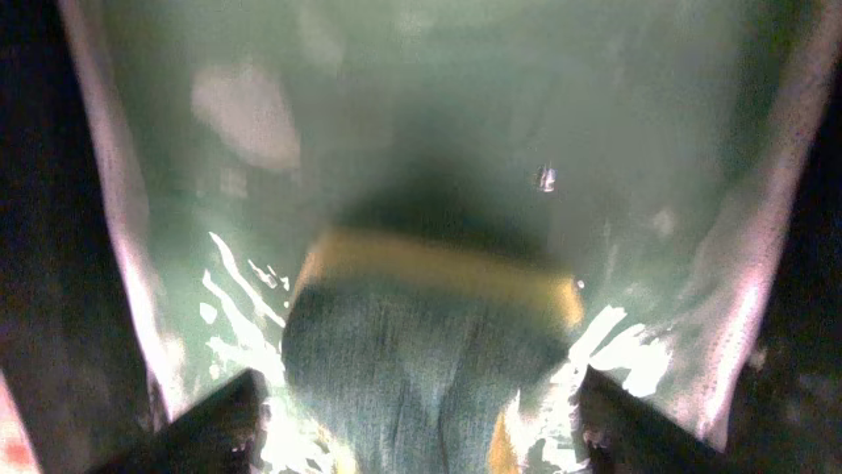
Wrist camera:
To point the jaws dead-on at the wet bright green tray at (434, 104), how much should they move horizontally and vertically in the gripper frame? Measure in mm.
Move the gripper 3 millimetres right and 55 millimetres up.
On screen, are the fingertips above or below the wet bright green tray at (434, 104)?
The fingertips appear below the wet bright green tray at (434, 104) in the picture.
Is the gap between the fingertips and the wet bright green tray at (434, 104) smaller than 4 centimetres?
Nope
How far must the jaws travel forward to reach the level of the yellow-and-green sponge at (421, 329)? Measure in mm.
Roughly 8 millimetres ahead of the tips.
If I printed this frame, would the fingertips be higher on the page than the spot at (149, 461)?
Yep.
